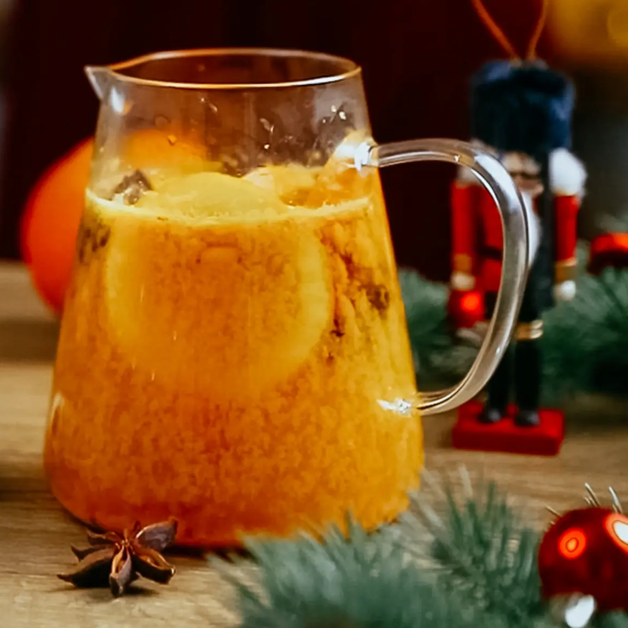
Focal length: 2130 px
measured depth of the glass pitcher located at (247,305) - 597 mm
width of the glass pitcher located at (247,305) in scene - 142 mm
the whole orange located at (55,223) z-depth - 781 mm
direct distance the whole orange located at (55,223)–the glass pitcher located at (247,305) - 194 mm
